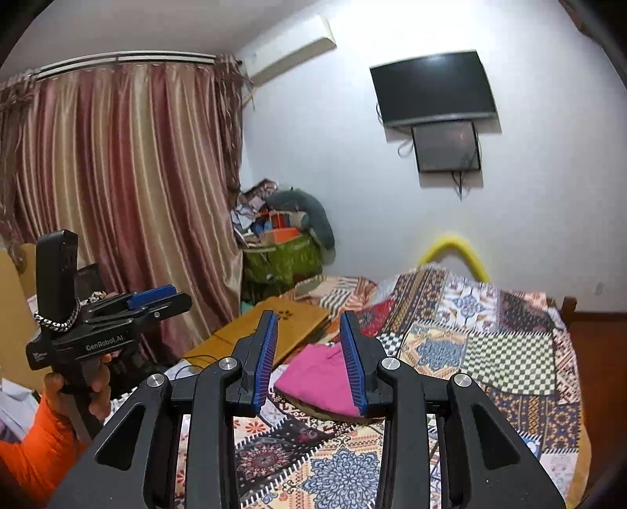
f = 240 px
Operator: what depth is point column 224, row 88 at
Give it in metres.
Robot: The distance from the camera to point column 224, row 88 is 1.732 m.
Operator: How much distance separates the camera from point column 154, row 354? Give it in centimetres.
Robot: Point column 154, row 354 has a depth from the camera of 145.1 cm.
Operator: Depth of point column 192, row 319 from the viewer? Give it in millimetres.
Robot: The depth of point column 192, row 319 is 1545 mm.
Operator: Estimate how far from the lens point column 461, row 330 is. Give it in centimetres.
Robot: Point column 461, row 330 has a depth from the camera of 55.8 cm.
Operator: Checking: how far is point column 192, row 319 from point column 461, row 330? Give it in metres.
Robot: In the real scene, point column 192, row 319 and point column 461, row 330 are separated by 1.603 m, point to point.
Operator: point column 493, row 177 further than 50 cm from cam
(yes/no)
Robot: yes
